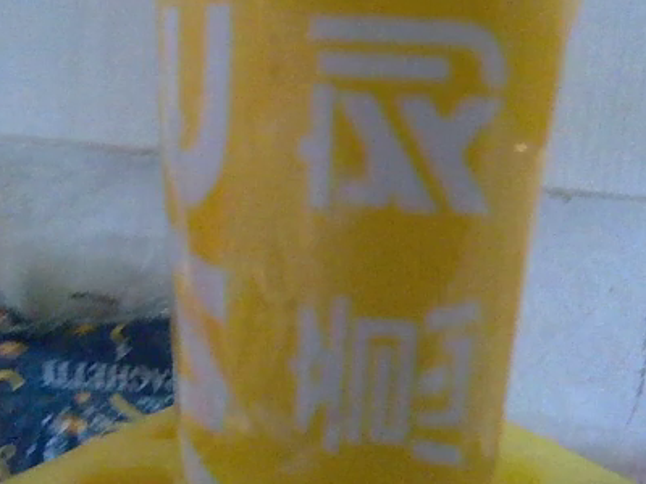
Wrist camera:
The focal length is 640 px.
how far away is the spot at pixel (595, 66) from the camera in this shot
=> 12.3 centimeters
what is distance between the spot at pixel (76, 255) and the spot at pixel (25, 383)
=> 4.0 centimeters
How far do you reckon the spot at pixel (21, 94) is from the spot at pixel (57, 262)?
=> 8.3 centimeters
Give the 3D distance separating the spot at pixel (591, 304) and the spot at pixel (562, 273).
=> 1.4 centimeters
